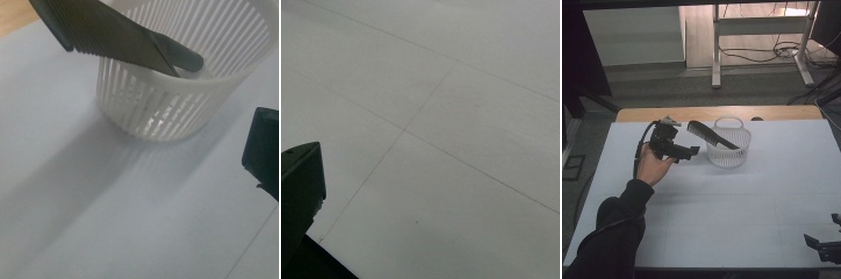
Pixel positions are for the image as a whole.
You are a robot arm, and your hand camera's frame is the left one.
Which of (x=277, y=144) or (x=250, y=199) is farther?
(x=250, y=199)

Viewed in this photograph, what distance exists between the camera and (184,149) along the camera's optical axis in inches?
9.29

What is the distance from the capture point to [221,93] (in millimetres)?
175

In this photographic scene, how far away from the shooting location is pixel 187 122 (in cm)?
20.7

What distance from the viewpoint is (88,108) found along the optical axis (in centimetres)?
23.2

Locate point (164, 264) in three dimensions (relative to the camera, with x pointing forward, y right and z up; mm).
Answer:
(187, 18, -91)

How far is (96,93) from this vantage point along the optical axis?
0.242 m

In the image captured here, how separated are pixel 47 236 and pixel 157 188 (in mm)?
94

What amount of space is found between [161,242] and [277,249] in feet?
0.303

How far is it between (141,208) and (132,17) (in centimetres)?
14.8

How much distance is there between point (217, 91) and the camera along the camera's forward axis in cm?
16.5

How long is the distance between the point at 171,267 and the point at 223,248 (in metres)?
0.045

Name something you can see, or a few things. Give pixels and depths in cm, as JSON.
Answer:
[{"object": "black comb", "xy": [111, 30], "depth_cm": 12.3}, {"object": "white slatted basket", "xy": [216, 85], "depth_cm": 15.3}]

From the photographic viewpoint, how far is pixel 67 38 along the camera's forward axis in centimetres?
8.4

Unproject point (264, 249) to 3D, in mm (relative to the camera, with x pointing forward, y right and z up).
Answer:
(211, 96, -85)

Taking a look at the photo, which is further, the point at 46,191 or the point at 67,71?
the point at 67,71

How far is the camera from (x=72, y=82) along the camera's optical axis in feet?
0.793

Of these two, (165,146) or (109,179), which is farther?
(165,146)
